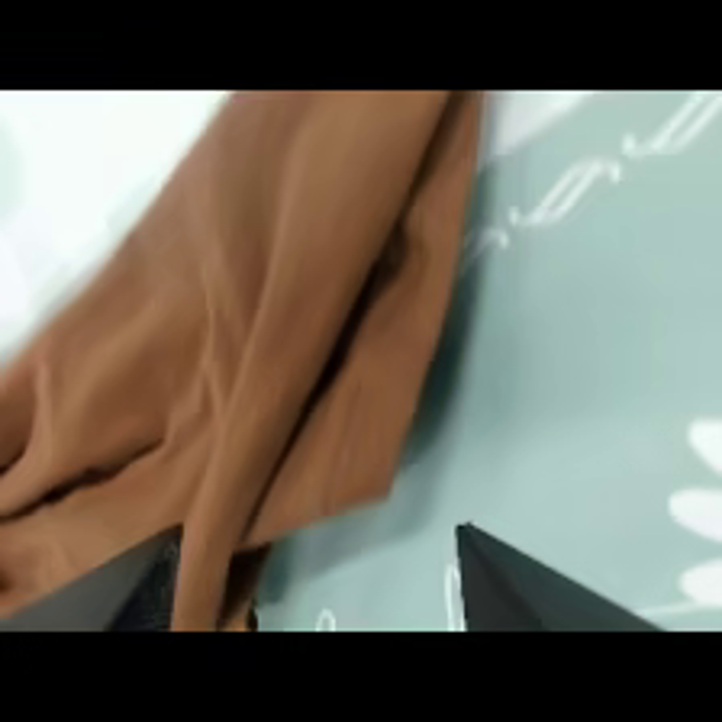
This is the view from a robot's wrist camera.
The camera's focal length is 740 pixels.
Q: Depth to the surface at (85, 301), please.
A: The distance between the lens and the surface at (85, 301) is 13.5 inches.
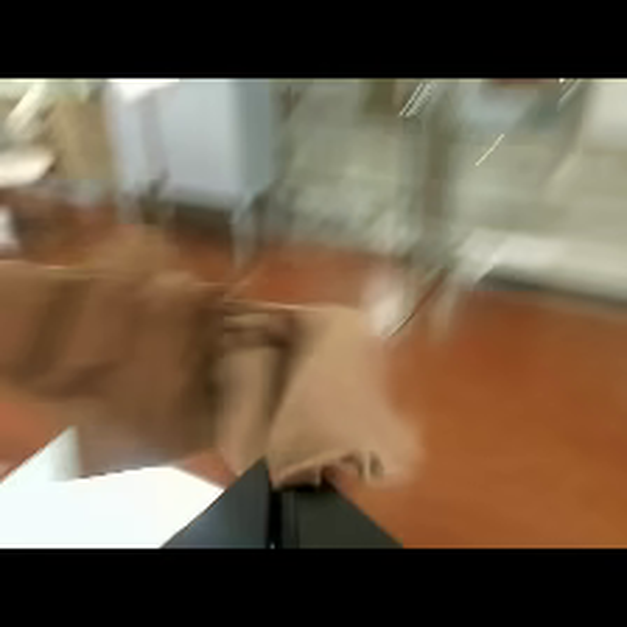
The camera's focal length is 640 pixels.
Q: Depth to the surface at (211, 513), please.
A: The distance between the lens and the surface at (211, 513) is 5.8 inches.
